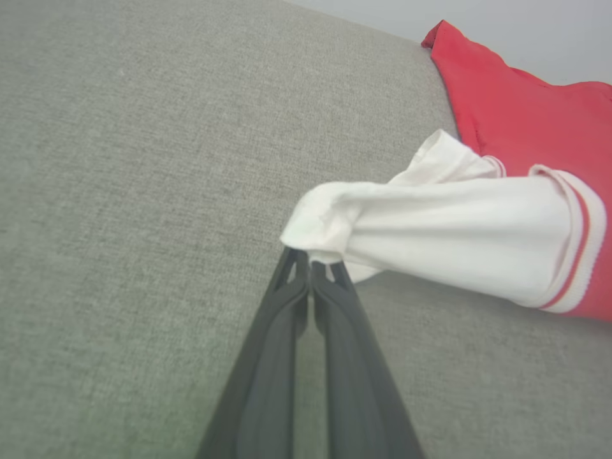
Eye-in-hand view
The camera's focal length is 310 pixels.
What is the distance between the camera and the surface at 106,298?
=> 5 inches or so.
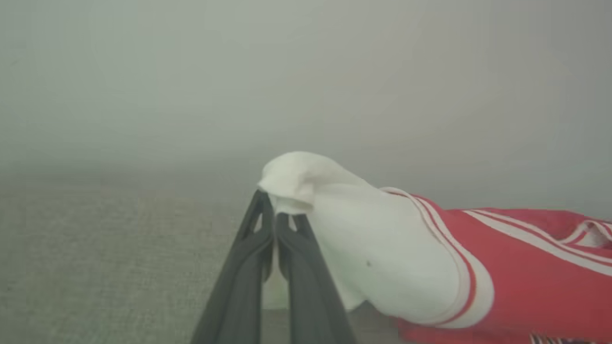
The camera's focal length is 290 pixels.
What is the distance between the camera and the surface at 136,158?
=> 14 inches or so.
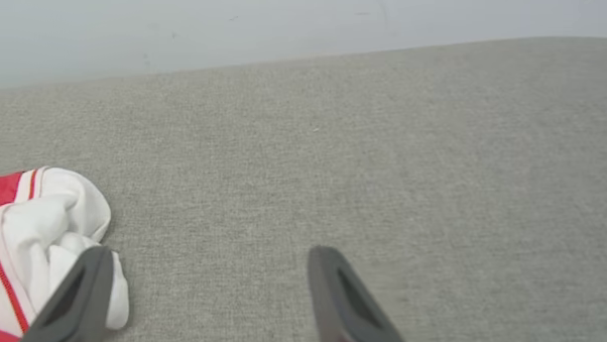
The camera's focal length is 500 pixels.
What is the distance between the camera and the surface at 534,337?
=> 8 inches or so.
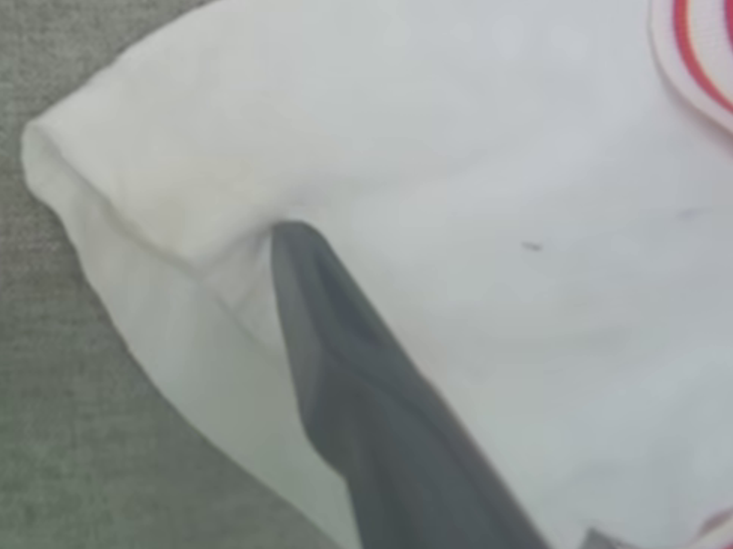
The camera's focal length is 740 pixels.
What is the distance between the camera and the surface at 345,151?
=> 5 inches or so.
